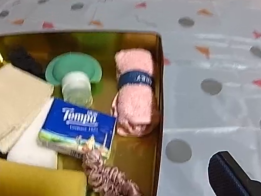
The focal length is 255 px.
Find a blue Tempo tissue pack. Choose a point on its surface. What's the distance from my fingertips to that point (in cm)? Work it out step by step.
Where the fingertips would meet: pixel (104, 147), depth ≈ 12.9 cm
Blue Tempo tissue pack: pixel (79, 125), depth ≈ 25.7 cm
Forward = object depth - fingertip depth = 25.7 - 12.9 = 12.8 cm
Right of the fingertips ≈ -2.4 cm
Down from the fingertips ≈ 1.4 cm
Straight-line distance = sqrt(forward^2 + right^2 + down^2) = sqrt(12.8^2 + (-2.4)^2 + 1.4^2) = 13.1 cm
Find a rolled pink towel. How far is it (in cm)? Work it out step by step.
Pixel: (135, 92)
Edge pixels: (116, 94), (153, 91)
Size in the image = sqrt((153 - 116)^2 + (94 - 91)^2) = 37 px
True size ≈ 4.1 cm
Distance from the camera = focal length * true size / size in the image = 255 * 4.1 / 37 = 28.3 cm
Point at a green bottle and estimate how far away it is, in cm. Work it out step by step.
Pixel: (77, 84)
Edge pixels: (61, 91), (91, 88)
Size in the image = sqrt((91 - 61)^2 + (91 - 88)^2) = 30 px
True size ≈ 3.6 cm
Distance from the camera = focal length * true size / size in the image = 255 * 3.6 / 30 = 30.6 cm
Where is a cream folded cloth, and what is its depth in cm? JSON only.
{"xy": [4, 105], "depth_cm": 27.5}
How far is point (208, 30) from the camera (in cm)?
42.2
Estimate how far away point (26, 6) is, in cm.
55.6
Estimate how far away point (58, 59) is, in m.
0.350
